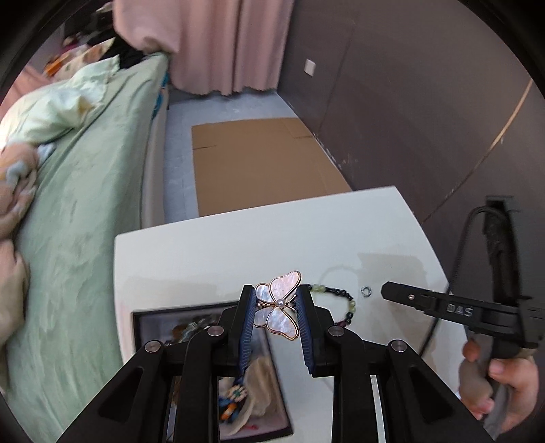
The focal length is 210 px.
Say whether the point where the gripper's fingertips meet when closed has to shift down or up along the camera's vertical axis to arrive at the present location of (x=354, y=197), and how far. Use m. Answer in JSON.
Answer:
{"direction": "up", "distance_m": 0.093}

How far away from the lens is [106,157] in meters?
0.277

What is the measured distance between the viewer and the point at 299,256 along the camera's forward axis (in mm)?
232

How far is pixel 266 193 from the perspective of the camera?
0.829 metres

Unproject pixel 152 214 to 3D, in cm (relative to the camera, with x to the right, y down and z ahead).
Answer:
(-29.5, -5.4, 44.5)

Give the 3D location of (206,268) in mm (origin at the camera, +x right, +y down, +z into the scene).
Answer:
(-71, 33, 209)

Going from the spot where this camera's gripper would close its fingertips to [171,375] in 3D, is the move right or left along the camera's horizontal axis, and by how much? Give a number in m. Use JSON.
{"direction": "left", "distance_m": 0.038}

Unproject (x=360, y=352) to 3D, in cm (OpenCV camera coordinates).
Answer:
(3.2, 4.3, 6.4)

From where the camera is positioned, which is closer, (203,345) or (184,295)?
(203,345)

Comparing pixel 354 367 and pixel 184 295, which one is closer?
pixel 354 367

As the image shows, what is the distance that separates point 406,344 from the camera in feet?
0.202

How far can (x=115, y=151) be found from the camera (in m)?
0.290

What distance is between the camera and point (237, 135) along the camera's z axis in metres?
1.005

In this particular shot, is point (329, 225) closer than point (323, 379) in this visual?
No

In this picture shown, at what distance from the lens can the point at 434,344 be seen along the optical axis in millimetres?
191

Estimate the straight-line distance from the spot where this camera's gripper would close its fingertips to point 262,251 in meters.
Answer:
0.100

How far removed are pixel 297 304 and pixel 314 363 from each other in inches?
1.83

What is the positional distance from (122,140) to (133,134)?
44 millimetres

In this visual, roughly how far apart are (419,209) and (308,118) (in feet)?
2.753

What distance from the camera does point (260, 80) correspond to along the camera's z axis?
3.812ft

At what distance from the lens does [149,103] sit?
492 millimetres

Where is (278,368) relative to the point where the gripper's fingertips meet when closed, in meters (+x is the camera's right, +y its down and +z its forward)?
(0.005, 0.090, 0.041)

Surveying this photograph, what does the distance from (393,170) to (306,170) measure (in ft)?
1.335

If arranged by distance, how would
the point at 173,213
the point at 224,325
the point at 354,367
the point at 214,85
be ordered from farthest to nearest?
1. the point at 214,85
2. the point at 173,213
3. the point at 224,325
4. the point at 354,367

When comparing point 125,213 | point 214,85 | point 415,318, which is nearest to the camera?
point 415,318

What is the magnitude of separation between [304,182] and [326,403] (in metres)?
0.838

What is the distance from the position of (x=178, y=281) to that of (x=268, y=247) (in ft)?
0.344
